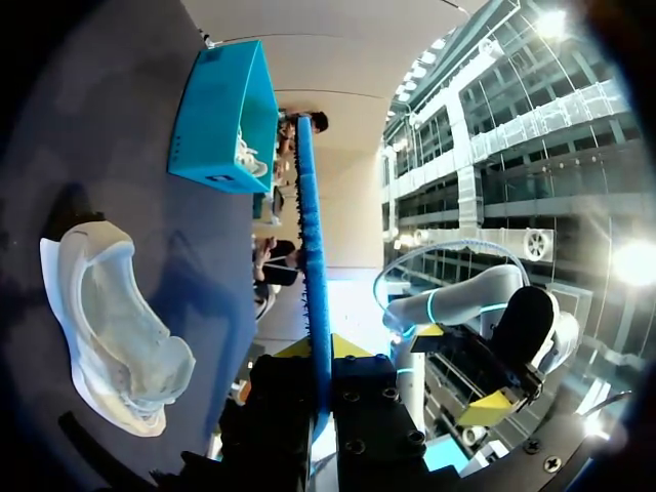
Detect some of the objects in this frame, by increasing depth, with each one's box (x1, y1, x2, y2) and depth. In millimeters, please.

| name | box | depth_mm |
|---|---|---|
| blue box | [168, 41, 279, 194] | 277 |
| white shoe | [236, 129, 269, 178] | 473 |

